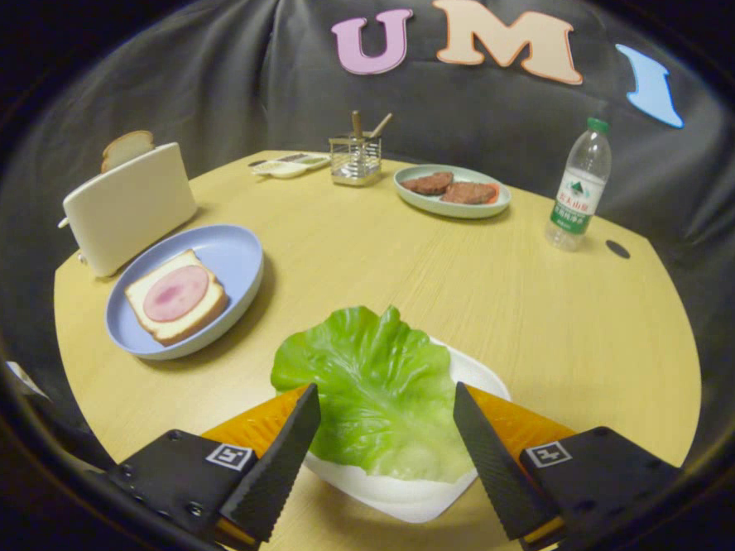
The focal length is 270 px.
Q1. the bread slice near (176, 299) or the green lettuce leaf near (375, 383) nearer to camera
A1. The green lettuce leaf is nearer the lens.

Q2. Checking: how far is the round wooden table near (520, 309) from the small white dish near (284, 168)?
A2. Around 58.3 cm.

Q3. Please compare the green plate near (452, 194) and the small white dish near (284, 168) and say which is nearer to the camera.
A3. Going with the green plate.

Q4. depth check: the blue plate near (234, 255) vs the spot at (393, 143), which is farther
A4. The spot at (393, 143) lies farther out.

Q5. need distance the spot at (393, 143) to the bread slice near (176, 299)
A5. About 72.6 cm.

